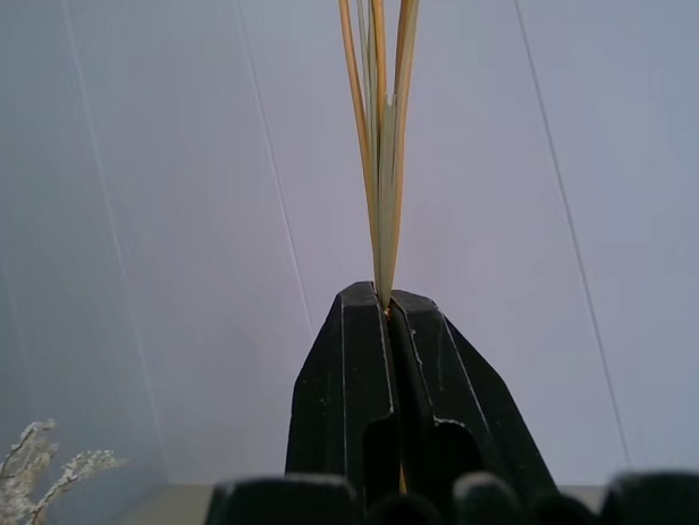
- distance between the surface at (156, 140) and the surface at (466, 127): 52.6 cm
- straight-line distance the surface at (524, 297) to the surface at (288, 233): 35.1 cm
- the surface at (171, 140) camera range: 75.8 cm
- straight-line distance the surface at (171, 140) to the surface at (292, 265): 30.9 cm
